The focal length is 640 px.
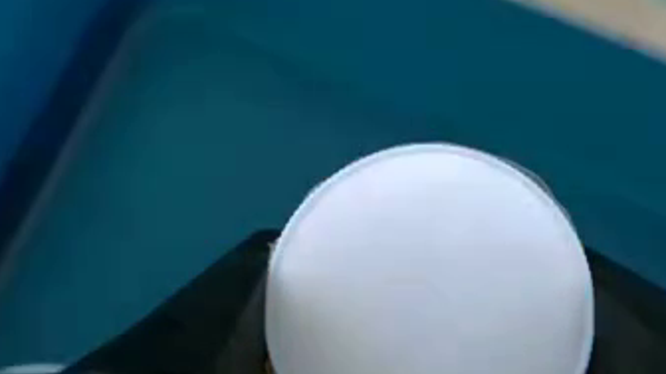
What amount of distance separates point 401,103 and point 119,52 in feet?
0.280

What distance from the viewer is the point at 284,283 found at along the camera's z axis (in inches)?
3.43

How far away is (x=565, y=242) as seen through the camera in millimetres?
82

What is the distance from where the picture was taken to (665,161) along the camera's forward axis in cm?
16.1

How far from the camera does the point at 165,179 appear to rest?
7.34 inches

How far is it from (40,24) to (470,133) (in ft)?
0.385

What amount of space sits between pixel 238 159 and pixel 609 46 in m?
0.104

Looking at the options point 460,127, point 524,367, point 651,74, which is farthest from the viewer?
point 460,127

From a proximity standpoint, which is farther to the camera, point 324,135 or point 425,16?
point 324,135

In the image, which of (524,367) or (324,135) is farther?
(324,135)

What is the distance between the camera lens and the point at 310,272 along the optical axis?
0.085 meters

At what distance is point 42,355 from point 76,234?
0.110ft

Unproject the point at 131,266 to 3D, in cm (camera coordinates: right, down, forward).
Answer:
(-5.6, 2.2, 18.3)

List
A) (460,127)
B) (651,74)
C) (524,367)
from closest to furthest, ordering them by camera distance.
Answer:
(524,367) → (651,74) → (460,127)

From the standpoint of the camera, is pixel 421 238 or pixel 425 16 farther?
pixel 425 16

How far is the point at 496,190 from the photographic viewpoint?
0.084m

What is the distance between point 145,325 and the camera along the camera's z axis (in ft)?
0.248

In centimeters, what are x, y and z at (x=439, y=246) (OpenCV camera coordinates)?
(1.4, 0.8, 8.2)

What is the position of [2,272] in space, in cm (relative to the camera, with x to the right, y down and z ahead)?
(-9.2, 2.4, 18.5)

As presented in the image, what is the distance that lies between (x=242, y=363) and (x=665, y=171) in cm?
13.7

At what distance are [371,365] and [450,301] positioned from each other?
1.3 centimetres

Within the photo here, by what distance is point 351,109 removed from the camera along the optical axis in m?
0.186

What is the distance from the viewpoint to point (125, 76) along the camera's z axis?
0.192m
